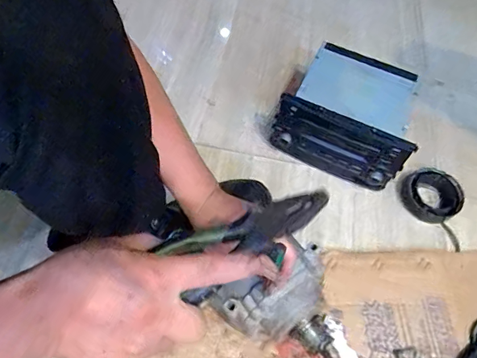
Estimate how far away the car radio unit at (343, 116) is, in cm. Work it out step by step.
Endpoints: (280, 96), (417, 149)
Actual span ≈ 25.5 cm
Span in the image = √((417 − 280)² + (149 − 96)²) = 147 px
Focal length ≈ 410 px
Depth = focal length × actual span ÷ span in the image = 410 × 25.5 ÷ 147 = 71.1 cm
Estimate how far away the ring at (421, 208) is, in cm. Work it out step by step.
Endpoints: (398, 195), (464, 195)
Actual span ≈ 11.0 cm
Span in the image = 464 − 398 = 66 px
Depth = focal length × actual span ÷ span in the image = 410 × 11.0 ÷ 66 = 68.3 cm
